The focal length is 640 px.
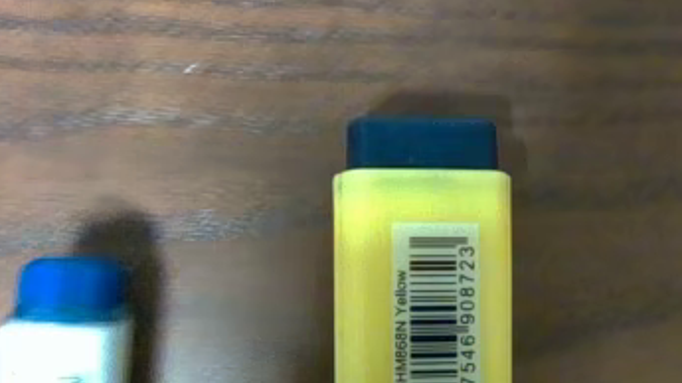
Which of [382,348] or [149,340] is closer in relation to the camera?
[382,348]

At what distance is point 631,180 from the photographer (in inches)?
4.02

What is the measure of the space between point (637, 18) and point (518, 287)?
0.163 ft

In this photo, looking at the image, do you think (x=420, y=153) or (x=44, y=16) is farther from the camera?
(x=44, y=16)

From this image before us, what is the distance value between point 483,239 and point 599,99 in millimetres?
38

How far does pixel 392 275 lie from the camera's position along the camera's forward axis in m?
0.084

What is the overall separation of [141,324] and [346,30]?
2.24 inches

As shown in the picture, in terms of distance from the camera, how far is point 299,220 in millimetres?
104

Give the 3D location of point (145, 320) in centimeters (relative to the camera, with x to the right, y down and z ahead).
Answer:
(-3.0, 2.0, 10.4)

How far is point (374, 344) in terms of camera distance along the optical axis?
8.3cm

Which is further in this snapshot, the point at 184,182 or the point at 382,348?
the point at 184,182

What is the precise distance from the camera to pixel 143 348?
0.103 m

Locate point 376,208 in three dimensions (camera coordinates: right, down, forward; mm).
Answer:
(5, 2, 85)

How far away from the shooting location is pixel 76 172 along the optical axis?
10.7 centimetres

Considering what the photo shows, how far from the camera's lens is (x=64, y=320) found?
0.295 feet

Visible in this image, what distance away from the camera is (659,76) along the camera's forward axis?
104mm

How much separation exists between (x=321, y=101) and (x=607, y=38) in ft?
0.160

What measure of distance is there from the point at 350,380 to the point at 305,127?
0.042m

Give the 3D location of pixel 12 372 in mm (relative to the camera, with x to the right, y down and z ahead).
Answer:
(-43, 24, 89)

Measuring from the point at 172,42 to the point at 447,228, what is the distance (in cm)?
5.5

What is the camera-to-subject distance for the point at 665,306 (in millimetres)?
100
